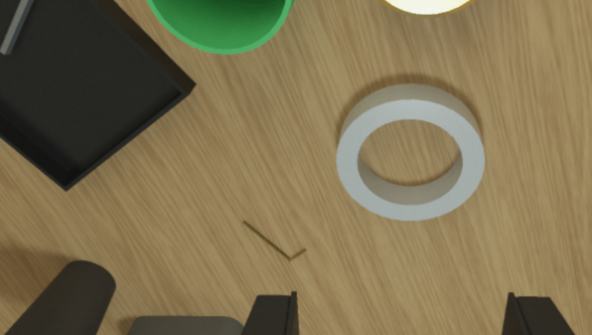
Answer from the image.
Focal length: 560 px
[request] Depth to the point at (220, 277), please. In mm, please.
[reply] 537
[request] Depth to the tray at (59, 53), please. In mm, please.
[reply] 420
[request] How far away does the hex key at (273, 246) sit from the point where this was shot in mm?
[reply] 499
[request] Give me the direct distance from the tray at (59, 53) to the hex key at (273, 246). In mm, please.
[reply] 232
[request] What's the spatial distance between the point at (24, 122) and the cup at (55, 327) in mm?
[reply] 171
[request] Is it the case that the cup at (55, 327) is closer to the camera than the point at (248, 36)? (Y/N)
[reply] N
